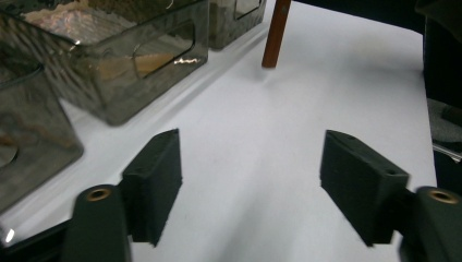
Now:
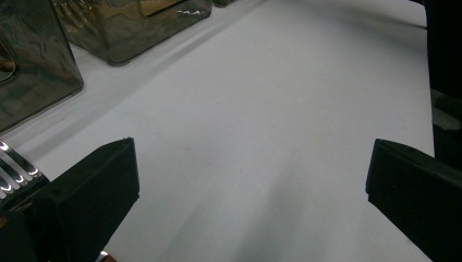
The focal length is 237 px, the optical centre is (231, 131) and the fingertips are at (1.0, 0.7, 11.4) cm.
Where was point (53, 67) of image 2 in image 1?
[55, 137]
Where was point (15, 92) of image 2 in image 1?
[19, 166]
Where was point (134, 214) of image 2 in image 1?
out of view
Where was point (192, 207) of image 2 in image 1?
out of view
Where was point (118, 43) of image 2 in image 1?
[116, 102]
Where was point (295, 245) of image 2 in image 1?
out of view
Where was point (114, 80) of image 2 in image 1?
[114, 142]
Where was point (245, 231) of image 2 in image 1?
out of view
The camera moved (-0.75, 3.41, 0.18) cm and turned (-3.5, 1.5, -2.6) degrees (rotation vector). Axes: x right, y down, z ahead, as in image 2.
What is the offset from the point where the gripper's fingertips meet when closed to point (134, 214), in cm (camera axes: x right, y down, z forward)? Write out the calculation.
Same point in image 1: out of view, so can't triangulate
Depth by eye ≈ 12.9 cm
Right of the camera = (x − centre x) × depth / focal length = (134 − 231) × 12.9 / 237 = -5.3 cm
Down from the camera = (y − centre y) × depth / focal length = (214 − 131) × 12.9 / 237 = 4.5 cm
Offset = (right, down, depth) − fingertips = (-5.3, 4.5, 12.9) − (1.0, 0.7, 11.4) = (-6.3, 3.8, 1.5) cm
Is that point where the fingertips would close? no
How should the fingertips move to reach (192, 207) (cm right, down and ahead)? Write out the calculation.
Same point in image 1: out of view, so can't triangulate
Depth by eye ≈ 13.6 cm
Right of the camera = (x − centre x) × depth / focal length = (192 − 231) × 13.6 / 237 = -2.2 cm
Down from the camera = (y − centre y) × depth / focal length = (207 − 131) × 13.6 / 237 = 4.4 cm
Offset = (right, down, depth) − fingertips = (-2.2, 4.4, 13.6) − (1.0, 0.7, 11.4) = (-3.2, 3.7, 2.2) cm
Is that point where the fingertips would close? no
